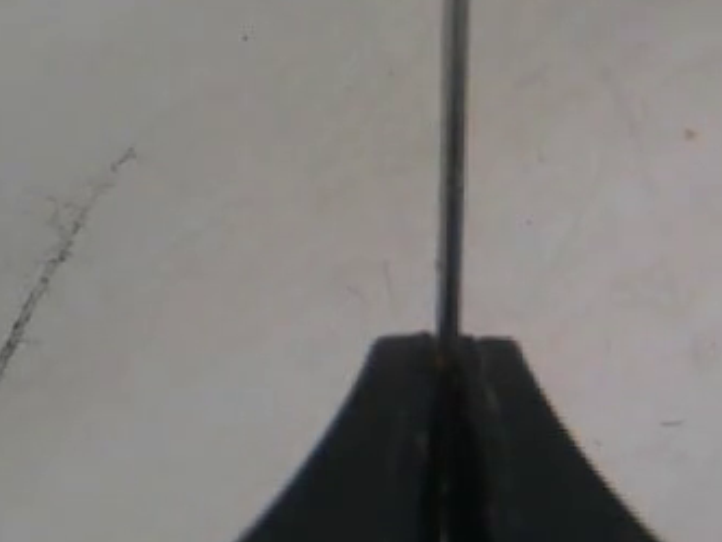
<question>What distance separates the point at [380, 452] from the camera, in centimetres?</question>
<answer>9.2 cm</answer>
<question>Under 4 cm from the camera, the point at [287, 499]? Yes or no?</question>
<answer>no</answer>
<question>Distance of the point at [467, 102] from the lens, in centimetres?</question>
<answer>23.5 cm</answer>
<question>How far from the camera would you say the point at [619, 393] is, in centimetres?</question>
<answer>24.0 cm</answer>
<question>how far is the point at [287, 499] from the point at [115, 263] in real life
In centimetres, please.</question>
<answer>16.9 cm</answer>
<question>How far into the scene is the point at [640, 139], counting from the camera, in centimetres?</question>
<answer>23.3 cm</answer>
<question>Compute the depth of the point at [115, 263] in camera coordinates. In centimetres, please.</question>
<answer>24.6 cm</answer>
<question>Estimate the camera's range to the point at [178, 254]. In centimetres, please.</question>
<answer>24.5 cm</answer>
